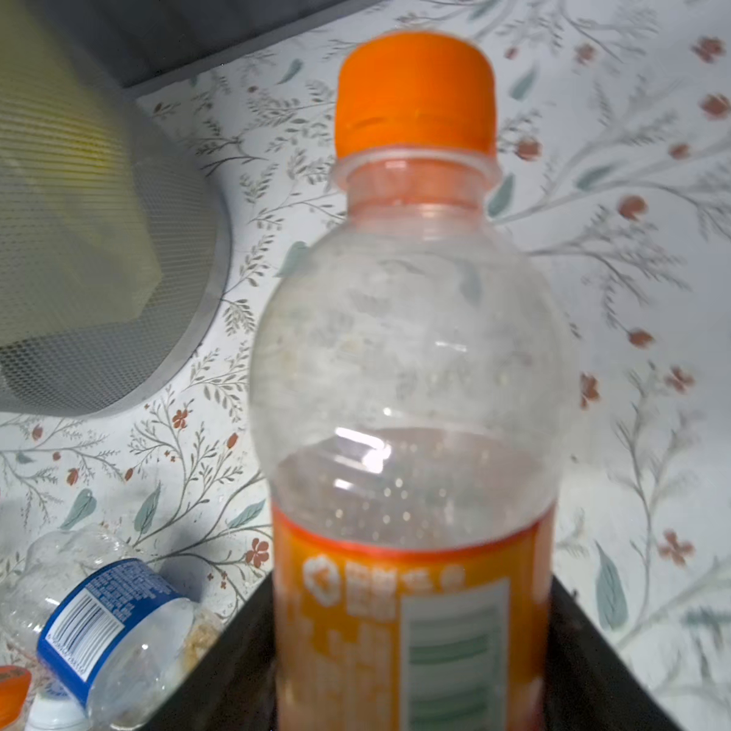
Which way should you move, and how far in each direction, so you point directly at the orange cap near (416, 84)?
0.1 cm to the left / 9.6 cm up
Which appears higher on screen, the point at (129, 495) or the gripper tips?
the point at (129, 495)
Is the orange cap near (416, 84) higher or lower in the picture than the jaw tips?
higher
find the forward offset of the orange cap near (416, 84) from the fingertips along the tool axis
2.0 cm
